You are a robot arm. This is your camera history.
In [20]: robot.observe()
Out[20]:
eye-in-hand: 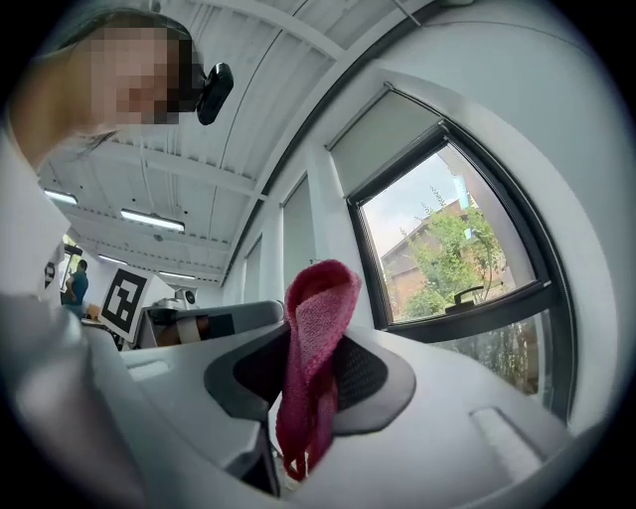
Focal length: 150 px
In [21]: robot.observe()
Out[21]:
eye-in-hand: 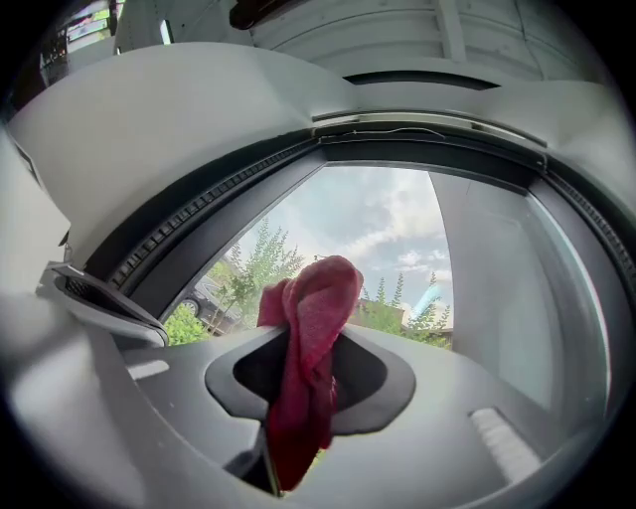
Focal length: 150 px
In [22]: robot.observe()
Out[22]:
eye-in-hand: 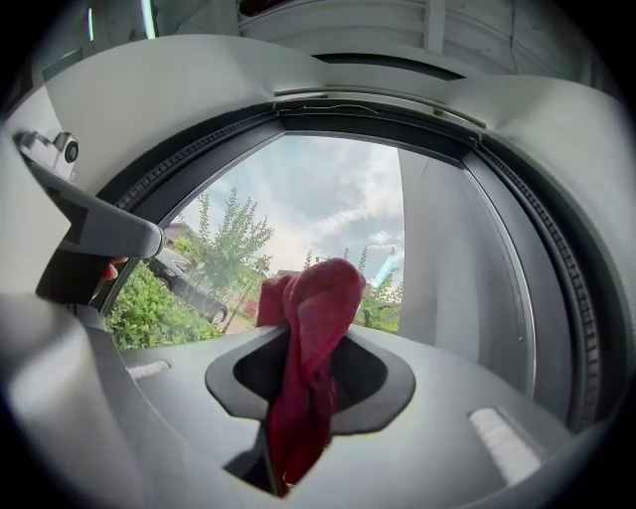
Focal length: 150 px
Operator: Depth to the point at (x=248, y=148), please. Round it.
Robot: Somewhere near 36 cm.
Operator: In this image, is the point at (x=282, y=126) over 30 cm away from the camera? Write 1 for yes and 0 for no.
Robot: 1
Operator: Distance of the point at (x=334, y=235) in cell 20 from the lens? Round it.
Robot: 72 cm or so.
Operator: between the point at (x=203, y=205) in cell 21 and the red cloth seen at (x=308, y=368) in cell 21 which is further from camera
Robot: The point at (x=203, y=205) in cell 21 is more distant.
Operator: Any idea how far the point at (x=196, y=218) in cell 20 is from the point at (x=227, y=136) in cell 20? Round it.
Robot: 171 cm
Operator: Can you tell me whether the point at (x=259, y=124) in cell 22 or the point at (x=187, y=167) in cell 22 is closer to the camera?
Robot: That would be the point at (x=187, y=167) in cell 22.
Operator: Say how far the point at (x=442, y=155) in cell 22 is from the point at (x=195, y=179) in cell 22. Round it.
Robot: About 68 cm apart.
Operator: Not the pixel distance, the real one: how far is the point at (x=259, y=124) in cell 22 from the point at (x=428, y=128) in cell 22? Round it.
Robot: Roughly 49 cm in a straight line.
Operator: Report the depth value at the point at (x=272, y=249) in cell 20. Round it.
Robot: The depth is 155 cm.
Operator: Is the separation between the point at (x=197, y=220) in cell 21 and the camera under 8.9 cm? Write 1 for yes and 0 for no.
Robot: 0
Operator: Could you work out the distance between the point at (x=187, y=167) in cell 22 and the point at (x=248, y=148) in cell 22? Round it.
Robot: Roughly 20 cm.
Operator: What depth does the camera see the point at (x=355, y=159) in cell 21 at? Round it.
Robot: Depth: 40 cm.
